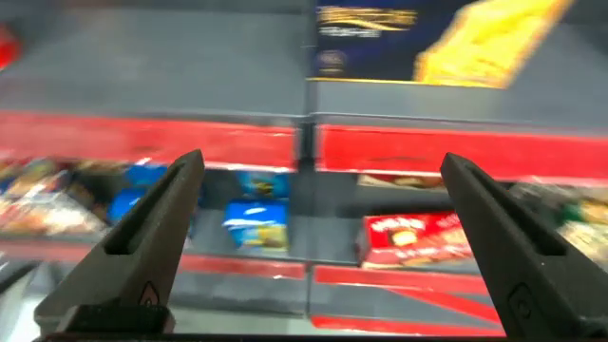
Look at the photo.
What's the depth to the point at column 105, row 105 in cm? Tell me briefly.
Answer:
Roughly 22 cm.
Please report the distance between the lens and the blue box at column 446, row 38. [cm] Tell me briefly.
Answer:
Approximately 20 cm.
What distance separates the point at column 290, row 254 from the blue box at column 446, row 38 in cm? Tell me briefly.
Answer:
My estimate is 44 cm.
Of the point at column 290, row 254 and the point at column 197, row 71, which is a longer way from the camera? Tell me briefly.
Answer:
The point at column 290, row 254 sits farther back.
